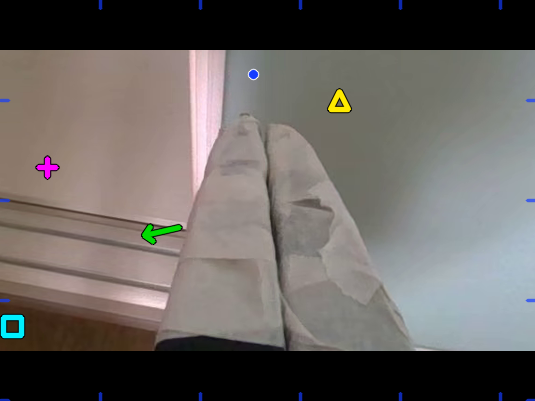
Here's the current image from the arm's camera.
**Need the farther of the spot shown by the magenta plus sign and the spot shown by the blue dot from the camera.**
Of the spot shown by the magenta plus sign and the spot shown by the blue dot, the camera is farther from the spot shown by the magenta plus sign.

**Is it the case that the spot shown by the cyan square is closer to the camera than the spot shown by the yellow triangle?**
no

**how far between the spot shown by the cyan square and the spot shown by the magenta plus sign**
The Euclidean distance from the spot shown by the cyan square to the spot shown by the magenta plus sign measures 187 mm.

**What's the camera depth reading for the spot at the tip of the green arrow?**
From the look of it, the spot at the tip of the green arrow is 659 mm from the camera.

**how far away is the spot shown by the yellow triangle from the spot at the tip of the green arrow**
Measured point to point, the spot at the tip of the green arrow and the spot shown by the yellow triangle are 422 mm apart.

